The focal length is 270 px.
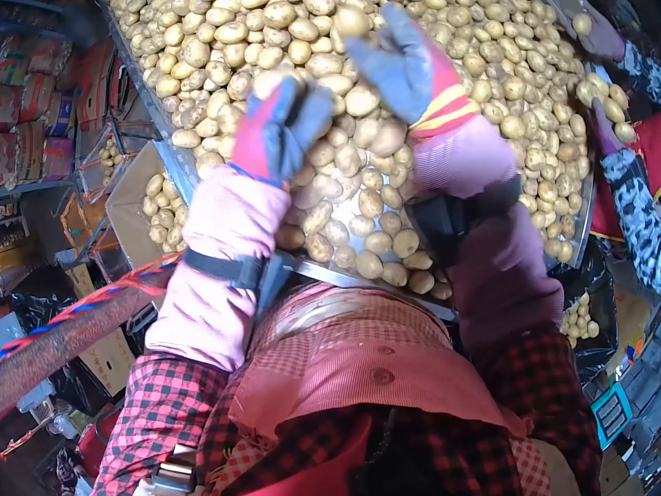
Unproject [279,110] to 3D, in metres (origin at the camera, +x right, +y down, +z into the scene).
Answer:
(-0.048, -0.133, 0.235)

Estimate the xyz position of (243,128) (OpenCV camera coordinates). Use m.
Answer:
(-0.089, -0.125, 0.254)

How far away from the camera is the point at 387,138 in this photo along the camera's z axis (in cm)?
38.3

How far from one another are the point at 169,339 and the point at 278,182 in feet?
0.663

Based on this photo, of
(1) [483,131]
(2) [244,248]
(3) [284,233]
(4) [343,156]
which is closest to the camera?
(1) [483,131]

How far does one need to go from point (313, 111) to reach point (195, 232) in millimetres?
191

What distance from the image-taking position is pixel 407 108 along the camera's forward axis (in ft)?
0.736

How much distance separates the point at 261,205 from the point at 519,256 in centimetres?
24.5

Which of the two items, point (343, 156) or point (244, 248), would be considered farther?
point (343, 156)

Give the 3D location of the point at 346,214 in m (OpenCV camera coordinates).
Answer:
(0.029, -0.062, 0.503)

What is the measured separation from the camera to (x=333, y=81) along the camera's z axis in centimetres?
35.5

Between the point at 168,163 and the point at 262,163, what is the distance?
0.359 meters

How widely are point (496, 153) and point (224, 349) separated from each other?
323mm

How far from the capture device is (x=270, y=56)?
1.082 feet

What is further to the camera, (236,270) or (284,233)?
(284,233)

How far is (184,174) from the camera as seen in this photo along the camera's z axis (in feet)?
1.533

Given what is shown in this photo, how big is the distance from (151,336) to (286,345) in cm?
15.3

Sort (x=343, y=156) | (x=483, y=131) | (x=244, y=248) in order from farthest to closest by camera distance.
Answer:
(x=343, y=156), (x=244, y=248), (x=483, y=131)

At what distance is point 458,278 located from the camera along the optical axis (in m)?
0.246

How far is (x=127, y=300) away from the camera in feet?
0.659

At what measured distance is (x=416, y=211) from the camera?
0.224 metres

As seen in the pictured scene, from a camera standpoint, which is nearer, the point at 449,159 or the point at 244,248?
the point at 449,159

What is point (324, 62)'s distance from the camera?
1.167 ft
